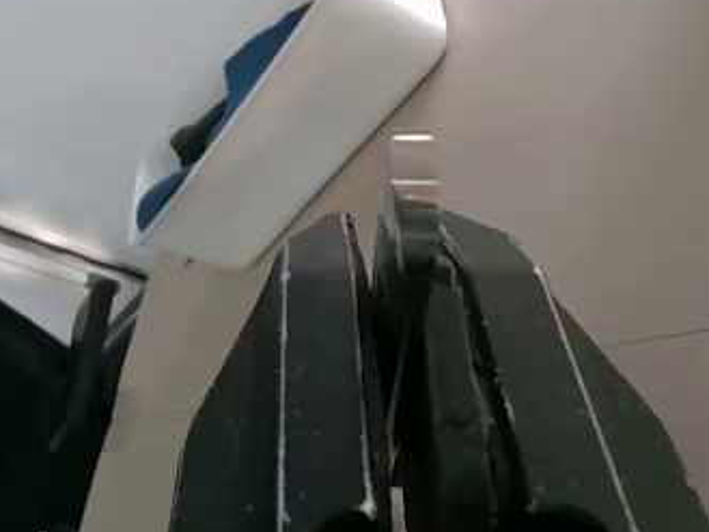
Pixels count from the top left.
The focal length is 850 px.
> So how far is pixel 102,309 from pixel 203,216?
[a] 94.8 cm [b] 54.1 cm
b
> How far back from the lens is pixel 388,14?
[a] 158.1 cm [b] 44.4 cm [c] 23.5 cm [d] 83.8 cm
b
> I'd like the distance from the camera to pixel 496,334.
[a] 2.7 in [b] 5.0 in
a
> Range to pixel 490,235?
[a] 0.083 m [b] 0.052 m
a
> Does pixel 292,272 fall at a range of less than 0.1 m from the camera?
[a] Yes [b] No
a
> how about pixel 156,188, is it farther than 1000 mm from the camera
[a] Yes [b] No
b
